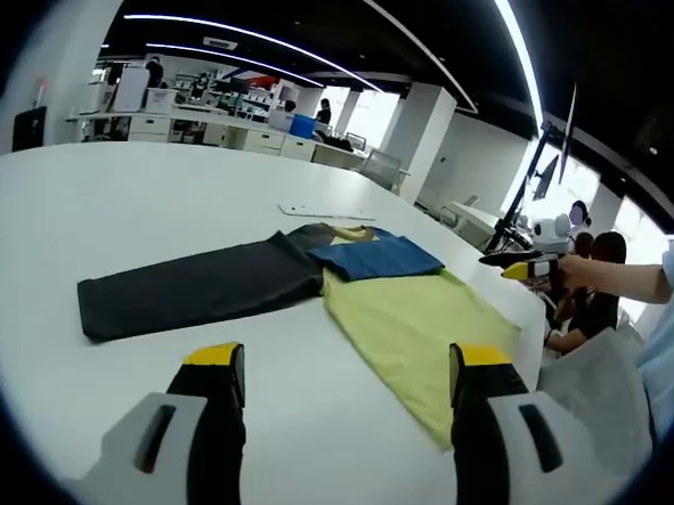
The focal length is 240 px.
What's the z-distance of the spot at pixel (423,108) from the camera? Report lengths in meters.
3.824
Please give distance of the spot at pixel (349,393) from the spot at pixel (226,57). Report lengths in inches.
303.4
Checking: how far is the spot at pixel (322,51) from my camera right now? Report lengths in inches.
158.3
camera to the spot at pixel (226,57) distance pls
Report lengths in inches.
177.9
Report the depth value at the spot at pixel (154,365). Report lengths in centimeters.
14.2
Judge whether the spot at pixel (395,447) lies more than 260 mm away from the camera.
no
